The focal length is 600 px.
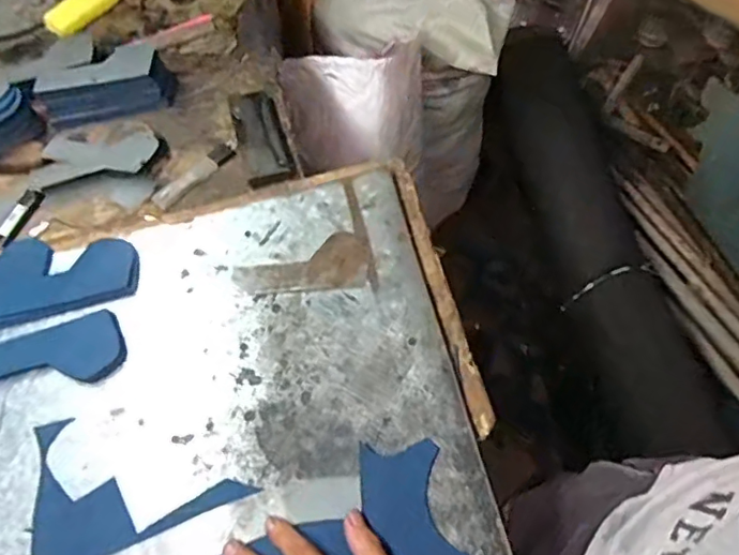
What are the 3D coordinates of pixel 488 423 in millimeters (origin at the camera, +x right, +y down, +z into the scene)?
(103, 126, 514)

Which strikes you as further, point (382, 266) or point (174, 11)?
point (174, 11)

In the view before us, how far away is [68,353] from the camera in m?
0.574

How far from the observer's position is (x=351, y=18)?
1184 millimetres

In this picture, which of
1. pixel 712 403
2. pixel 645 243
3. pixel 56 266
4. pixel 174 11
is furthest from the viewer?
pixel 645 243

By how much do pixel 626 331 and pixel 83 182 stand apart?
1.275 m

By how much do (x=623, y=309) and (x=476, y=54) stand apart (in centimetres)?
77.6

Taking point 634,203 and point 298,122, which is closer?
point 298,122

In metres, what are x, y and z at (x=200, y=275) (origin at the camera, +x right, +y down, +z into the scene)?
(-0.172, -0.002, 0.609)

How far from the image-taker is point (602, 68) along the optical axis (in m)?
1.782

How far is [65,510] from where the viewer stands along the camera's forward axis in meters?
0.498

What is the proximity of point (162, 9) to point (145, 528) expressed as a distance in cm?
78.3

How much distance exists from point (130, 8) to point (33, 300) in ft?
1.834

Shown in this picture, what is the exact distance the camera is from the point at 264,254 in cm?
61.6

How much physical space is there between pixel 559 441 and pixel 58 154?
1.156 m

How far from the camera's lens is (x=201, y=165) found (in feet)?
2.357

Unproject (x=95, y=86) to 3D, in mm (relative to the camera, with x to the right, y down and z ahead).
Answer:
(-340, -238, 743)

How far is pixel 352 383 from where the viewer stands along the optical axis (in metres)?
0.538

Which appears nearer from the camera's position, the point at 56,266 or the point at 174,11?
the point at 56,266

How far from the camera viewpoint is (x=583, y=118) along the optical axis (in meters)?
1.676

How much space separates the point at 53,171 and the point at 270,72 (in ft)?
1.003

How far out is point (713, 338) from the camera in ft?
4.765

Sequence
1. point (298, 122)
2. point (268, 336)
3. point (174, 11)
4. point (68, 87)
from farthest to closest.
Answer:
point (298, 122), point (174, 11), point (68, 87), point (268, 336)
